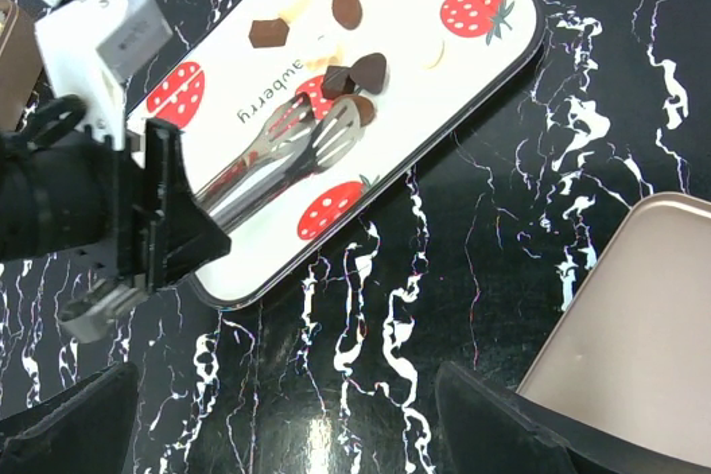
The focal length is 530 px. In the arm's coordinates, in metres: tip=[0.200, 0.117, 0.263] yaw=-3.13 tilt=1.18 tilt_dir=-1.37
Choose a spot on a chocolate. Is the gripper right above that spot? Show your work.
Chocolate: at (265, 32)
Where the gripper would land: (442, 420)
Offset right in the picture ≈ -0.129 m
Offset up in the picture ≈ 0.361 m
Picture right, in the arm's axes = (cos(yaw), sin(yaw)) = (cos(-3.13), sin(-3.13)) = (-1.000, -0.012)
Picture up, in the arm's axes = (-sin(yaw), cos(yaw)) = (0.012, -1.000)
Move = offset right × picture right + offset up × picture up = -0.129 × (-1.000, -0.012) + 0.361 × (0.012, -1.000) = (0.133, -0.359) m
Goal = tip + move = (0.200, 0.117) + (0.133, -0.359) = (0.333, -0.242) m
Distance to move = √(0.133² + (-0.359)²) = 0.383 m
Lined up (within 0.02 m)? 0.383 ≥ 0.02, so no
